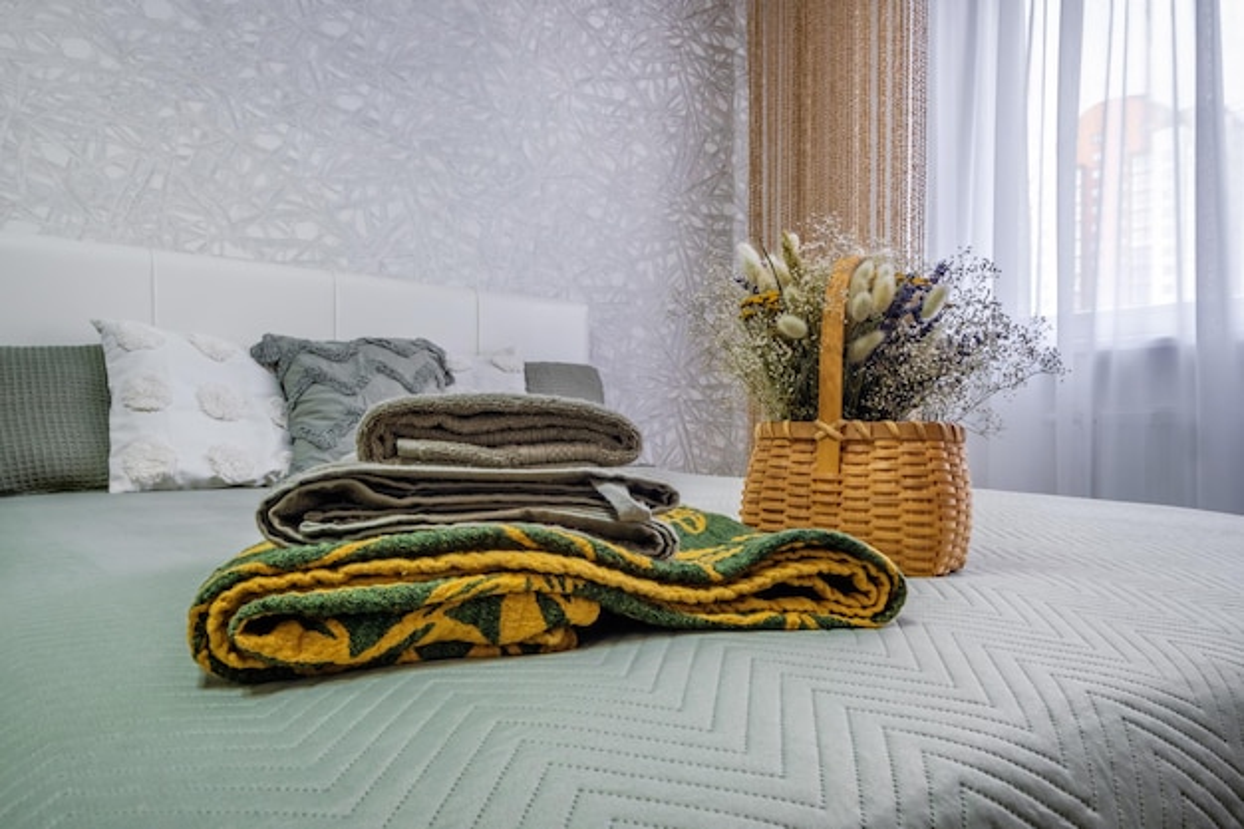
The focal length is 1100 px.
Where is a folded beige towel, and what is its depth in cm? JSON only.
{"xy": [497, 432], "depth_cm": 100.6}
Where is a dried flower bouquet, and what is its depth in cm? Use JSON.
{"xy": [885, 331], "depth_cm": 121.5}
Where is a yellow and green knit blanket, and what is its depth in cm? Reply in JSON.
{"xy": [523, 591], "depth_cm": 82.9}
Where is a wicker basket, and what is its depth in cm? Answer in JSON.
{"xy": [861, 470], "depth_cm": 118.1}
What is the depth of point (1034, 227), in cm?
293.9
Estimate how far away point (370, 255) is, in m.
2.928
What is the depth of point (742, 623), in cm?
89.6
